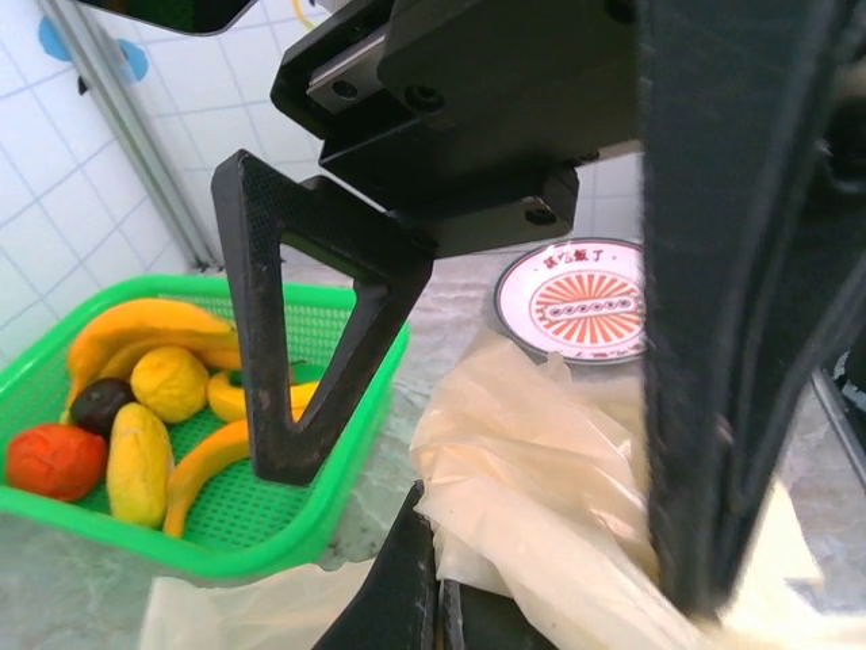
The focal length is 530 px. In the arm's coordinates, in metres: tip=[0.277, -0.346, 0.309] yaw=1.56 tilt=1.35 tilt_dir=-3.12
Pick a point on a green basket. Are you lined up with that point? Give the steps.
Green basket: at (251, 527)
Going straight down, the gripper lands at: (438, 510)
Gap right in the image ≈ -0.206 m
Gap up in the image ≈ 0.173 m (measured in the arm's xy plane; from this camera angle, the point appears below the landing spot)
Image right, in the arm's axes = (cos(yaw), sin(yaw)) = (cos(1.56), sin(1.56)) = (0.011, 1.000)
Image up, in the arm's axes = (-sin(yaw), cos(yaw)) = (-1.000, 0.011)
Move = gap right · image right + gap up · image up = -0.206 · (0.011, 1.000) + 0.173 · (-1.000, 0.011) = (-0.175, -0.204) m
New position = tip + move = (0.277, -0.346) + (-0.175, -0.204) = (0.102, -0.550) m
Distance to move = √((-0.175)² + (-0.204)²) = 0.269 m
Lined up (within 0.02 m)? 0.269 ≥ 0.02, so no
